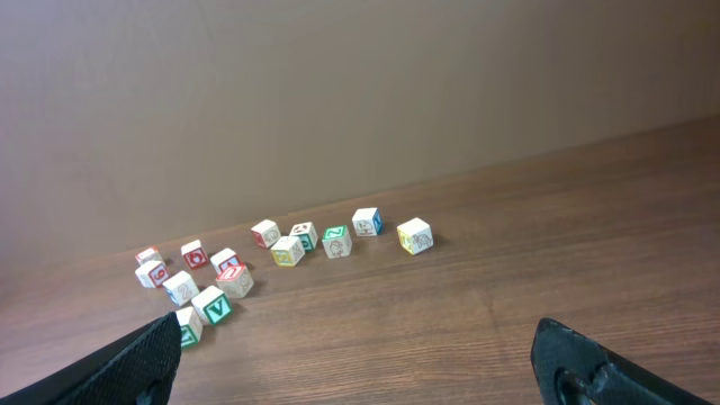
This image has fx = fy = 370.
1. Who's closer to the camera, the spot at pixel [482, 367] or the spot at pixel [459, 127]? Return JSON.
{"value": "spot at pixel [482, 367]"}
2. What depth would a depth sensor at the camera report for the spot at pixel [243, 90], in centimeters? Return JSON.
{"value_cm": 57.0}
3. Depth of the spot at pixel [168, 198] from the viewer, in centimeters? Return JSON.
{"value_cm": 66.2}
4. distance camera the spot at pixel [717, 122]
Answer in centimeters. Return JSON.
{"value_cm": 54.4}
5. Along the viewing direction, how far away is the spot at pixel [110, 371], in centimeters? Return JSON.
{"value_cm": 6.8}
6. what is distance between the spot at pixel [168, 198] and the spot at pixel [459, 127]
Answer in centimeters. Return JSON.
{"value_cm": 52.7}
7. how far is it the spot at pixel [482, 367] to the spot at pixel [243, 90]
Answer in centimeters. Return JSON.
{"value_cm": 49.9}
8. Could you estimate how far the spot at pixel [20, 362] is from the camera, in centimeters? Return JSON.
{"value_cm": 45.8}
